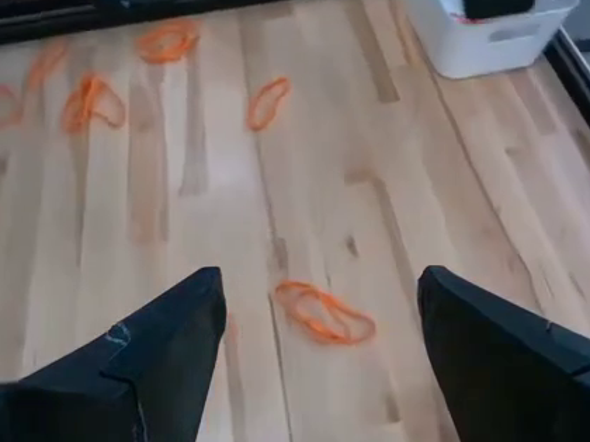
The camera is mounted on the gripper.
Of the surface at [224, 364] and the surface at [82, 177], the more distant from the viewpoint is the surface at [82, 177].
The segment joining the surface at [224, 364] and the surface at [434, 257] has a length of 21.1 cm.
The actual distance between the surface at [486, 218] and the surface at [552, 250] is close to 6.4 cm.
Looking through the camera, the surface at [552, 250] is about 42.2 cm away.
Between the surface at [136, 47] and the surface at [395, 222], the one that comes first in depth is the surface at [395, 222].
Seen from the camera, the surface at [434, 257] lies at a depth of 42.3 cm.
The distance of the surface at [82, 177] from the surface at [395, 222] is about 32.9 cm.
